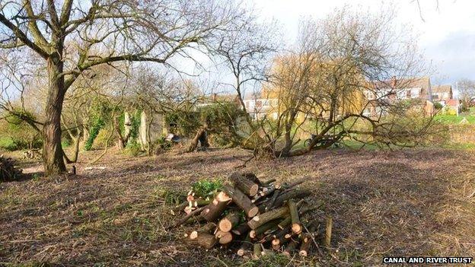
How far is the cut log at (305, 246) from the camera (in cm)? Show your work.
Edges: (308, 233), (303, 256)
True size ≈ 27.9 cm
Size in pixels = √((308 - 303)² + (256 - 233)²) = 24 px
Focal length ≈ 400 px
Depth = focal length × true size / size in pixels = 400 × 27.9 / 24 = 465.0 cm
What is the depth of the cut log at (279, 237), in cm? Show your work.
Edges: (290, 226), (272, 247)
True size ≈ 32.8 cm
Size in pixels = √((290 - 272)² + (247 - 226)²) = 28 px
Depth = focal length × true size / size in pixels = 400 × 32.8 / 28 = 468.6 cm
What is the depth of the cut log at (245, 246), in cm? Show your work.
Edges: (250, 237), (238, 255)
True size ≈ 26.0 cm
Size in pixels = √((250 - 238)² + (255 - 237)²) = 22 px
Depth = focal length × true size / size in pixels = 400 × 26.0 / 22 = 472.7 cm
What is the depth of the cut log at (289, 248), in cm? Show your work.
Edges: (296, 240), (285, 255)
True size ≈ 21.2 cm
Size in pixels = √((296 - 285)² + (255 - 240)²) = 19 px
Depth = focal length × true size / size in pixels = 400 × 21.2 / 19 = 446.3 cm
